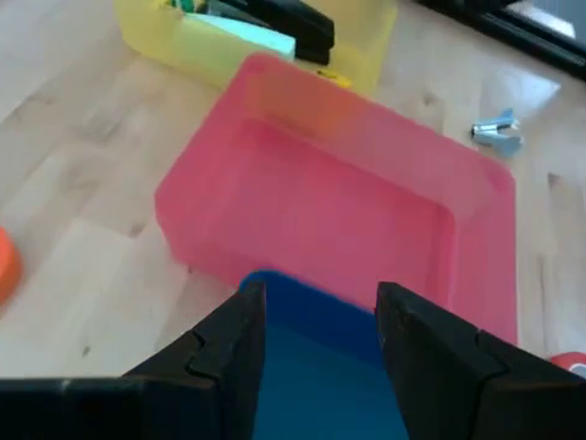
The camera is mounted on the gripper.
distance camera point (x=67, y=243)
Somewhere near 27.2 centimeters.
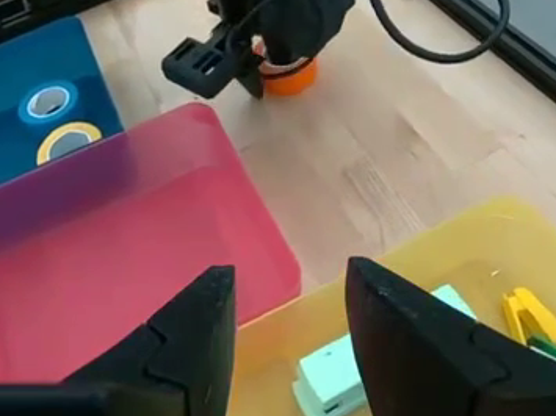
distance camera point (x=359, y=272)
Somewhere near 9.9 centimeters.
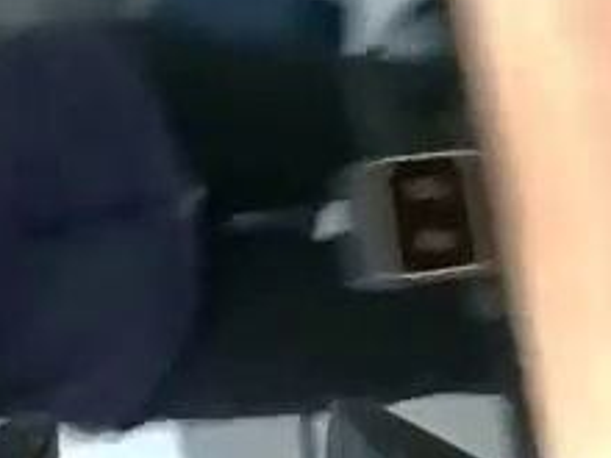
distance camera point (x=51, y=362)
Somewhere near 55.3 centimeters.
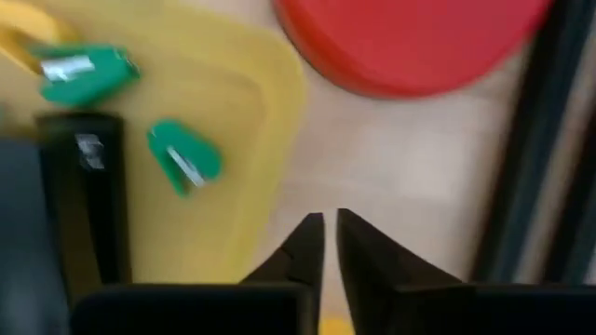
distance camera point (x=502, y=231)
Somewhere near 18.3 centimeters.
